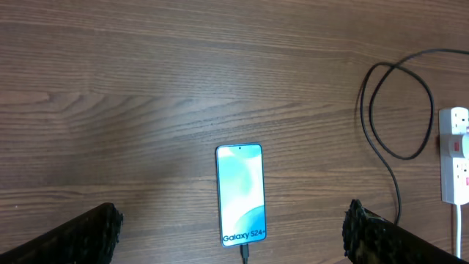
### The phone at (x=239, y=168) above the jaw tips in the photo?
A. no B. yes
B.

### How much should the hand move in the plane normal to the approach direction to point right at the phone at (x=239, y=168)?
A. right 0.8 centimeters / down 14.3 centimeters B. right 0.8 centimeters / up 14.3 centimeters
A.

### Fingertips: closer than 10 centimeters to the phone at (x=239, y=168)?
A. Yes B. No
B.

